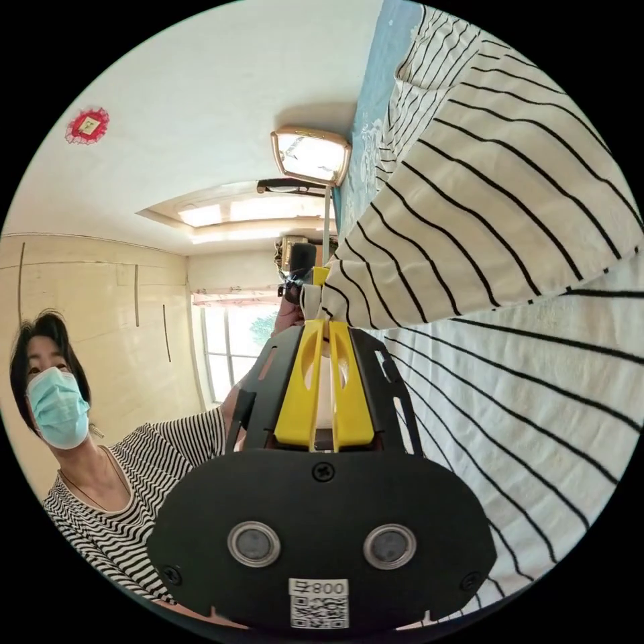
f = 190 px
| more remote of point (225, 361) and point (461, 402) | point (225, 361) |
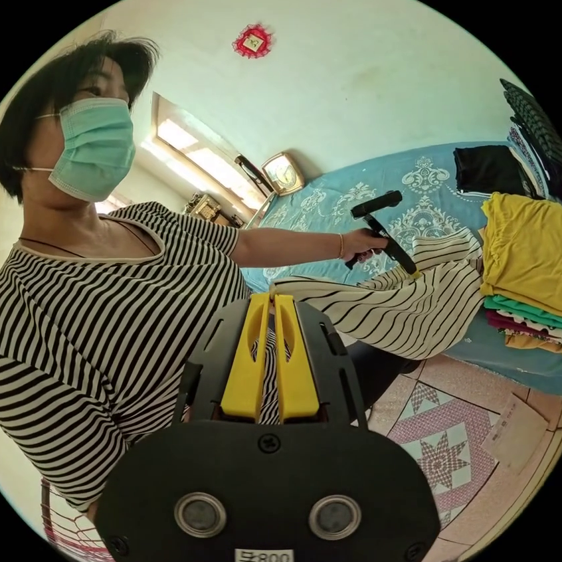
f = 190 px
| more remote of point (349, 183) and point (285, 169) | point (285, 169) |
